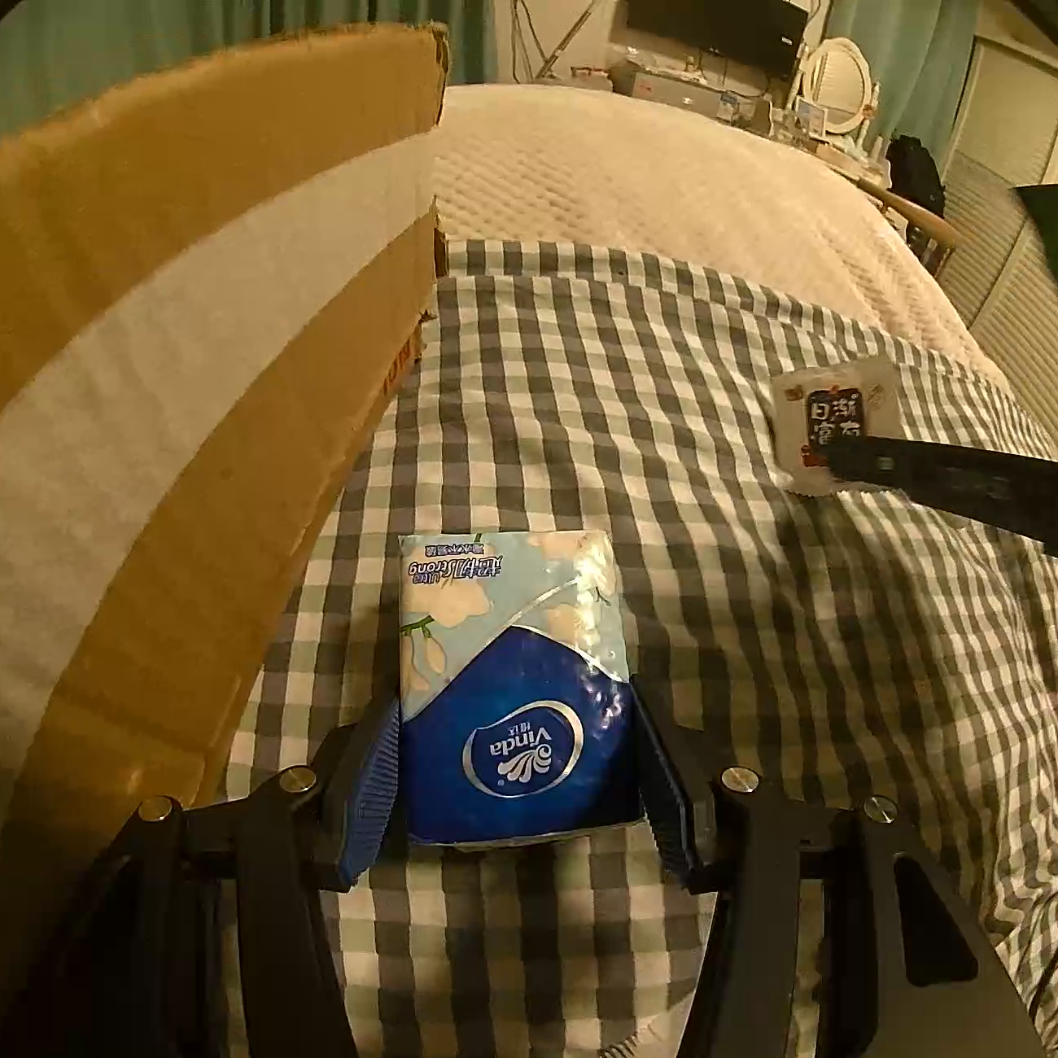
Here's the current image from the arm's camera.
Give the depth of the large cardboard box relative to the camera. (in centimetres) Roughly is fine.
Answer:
5 cm
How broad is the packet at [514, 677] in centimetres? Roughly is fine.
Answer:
5 cm
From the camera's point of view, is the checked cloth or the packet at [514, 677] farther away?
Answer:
the checked cloth
